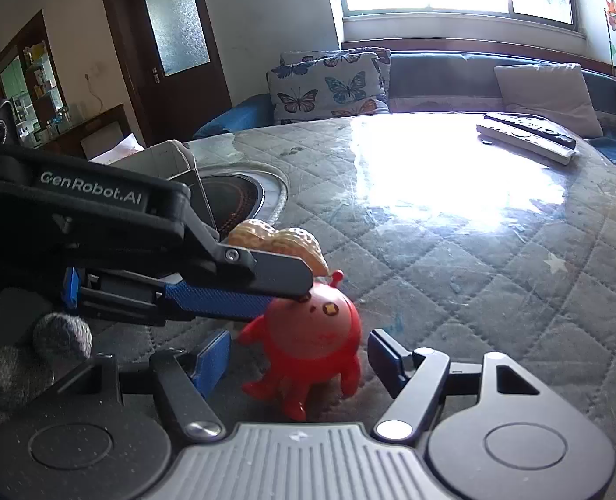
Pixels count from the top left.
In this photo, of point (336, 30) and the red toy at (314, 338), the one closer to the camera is the red toy at (314, 338).
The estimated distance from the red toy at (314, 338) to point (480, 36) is 104.7 inches.
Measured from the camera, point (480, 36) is 70.1 inches away.
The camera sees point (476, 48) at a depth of 66.4 inches.
